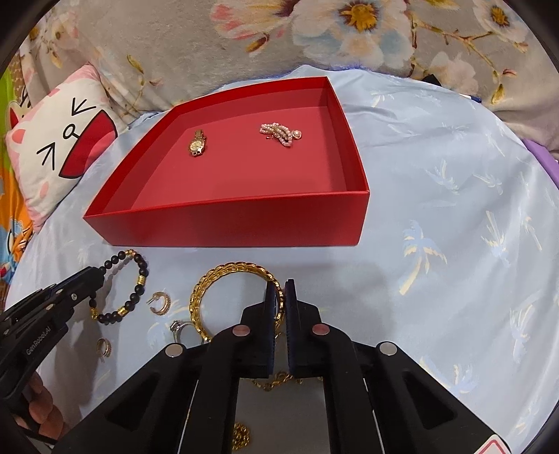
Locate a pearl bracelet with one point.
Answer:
(281, 133)

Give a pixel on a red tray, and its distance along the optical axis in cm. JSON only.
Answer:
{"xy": [227, 223], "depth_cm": 12.8}

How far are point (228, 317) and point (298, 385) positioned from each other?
5.9 centimetres

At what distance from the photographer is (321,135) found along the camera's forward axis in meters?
0.226

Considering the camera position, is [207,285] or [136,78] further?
[136,78]

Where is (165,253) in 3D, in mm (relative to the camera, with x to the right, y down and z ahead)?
(-97, 15, 162)

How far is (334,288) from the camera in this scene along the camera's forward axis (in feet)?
0.414

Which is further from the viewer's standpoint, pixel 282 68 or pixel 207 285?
pixel 282 68

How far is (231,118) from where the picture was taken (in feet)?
0.968

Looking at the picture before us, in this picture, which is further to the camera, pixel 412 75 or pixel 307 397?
pixel 412 75

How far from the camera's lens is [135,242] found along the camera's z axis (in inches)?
6.51

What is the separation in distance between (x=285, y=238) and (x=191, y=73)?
0.457m

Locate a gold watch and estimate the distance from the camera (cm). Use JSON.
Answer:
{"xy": [197, 143], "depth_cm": 24.3}

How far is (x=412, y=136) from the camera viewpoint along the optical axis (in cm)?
20.2

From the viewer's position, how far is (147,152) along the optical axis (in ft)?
0.759

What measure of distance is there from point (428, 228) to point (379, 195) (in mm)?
49

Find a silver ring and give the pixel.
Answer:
(178, 328)

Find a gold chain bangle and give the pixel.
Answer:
[222, 272]

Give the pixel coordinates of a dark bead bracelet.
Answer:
(141,280)

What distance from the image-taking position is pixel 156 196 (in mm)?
212

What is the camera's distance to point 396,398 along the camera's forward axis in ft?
0.138

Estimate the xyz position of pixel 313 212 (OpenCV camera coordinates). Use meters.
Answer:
(0.017, -0.012, 0.114)

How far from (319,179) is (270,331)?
0.140 m
